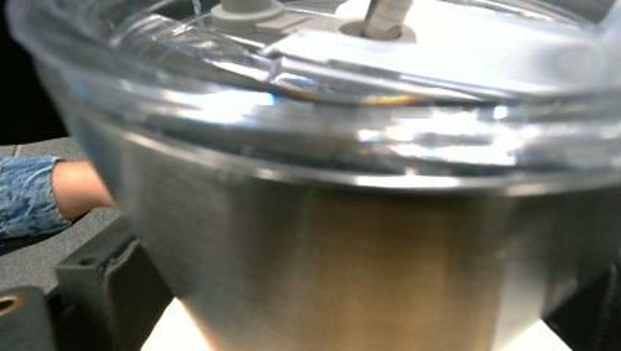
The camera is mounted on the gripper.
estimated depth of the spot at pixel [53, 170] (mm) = 294
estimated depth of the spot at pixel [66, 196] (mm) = 294
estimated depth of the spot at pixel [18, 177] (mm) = 280
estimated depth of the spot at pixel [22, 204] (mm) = 280
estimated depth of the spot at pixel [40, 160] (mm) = 297
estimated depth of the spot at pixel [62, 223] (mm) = 305
